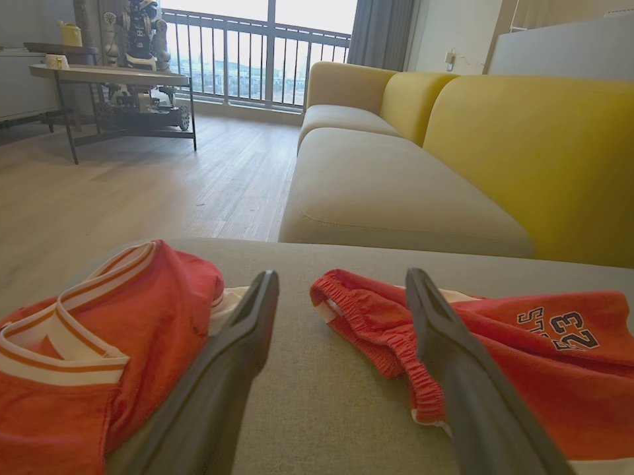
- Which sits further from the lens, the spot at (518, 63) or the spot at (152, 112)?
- That would be the spot at (152, 112).
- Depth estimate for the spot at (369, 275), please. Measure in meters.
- Roughly 0.40 m.
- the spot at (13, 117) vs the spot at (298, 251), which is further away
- The spot at (13, 117) is the more distant one.
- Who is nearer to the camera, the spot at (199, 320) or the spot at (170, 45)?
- Pretty sure it's the spot at (199, 320).
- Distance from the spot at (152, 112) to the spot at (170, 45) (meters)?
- Approximately 1.49 m.
